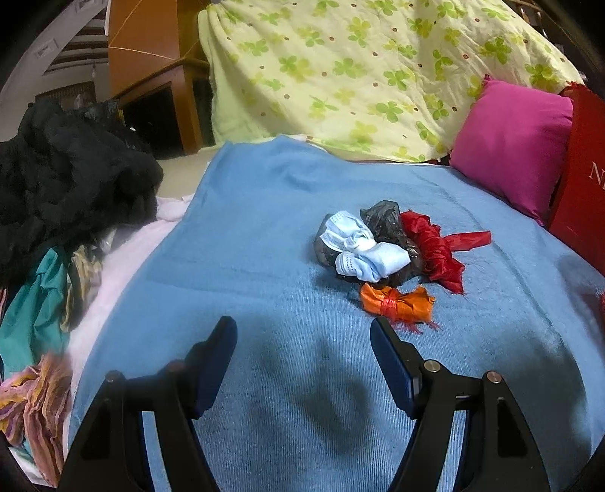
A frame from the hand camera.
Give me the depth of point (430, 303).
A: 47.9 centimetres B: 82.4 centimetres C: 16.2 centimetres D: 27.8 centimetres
C
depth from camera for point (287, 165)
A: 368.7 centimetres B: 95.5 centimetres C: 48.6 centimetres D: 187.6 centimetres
C
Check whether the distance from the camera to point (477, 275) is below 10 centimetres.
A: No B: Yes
A
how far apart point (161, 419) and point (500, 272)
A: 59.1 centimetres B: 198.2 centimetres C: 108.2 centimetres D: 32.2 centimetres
D
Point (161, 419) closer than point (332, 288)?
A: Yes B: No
A
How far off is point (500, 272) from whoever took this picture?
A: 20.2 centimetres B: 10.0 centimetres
A
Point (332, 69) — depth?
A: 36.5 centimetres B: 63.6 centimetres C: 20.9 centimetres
B
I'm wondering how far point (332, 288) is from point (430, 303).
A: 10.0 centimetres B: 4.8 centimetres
A
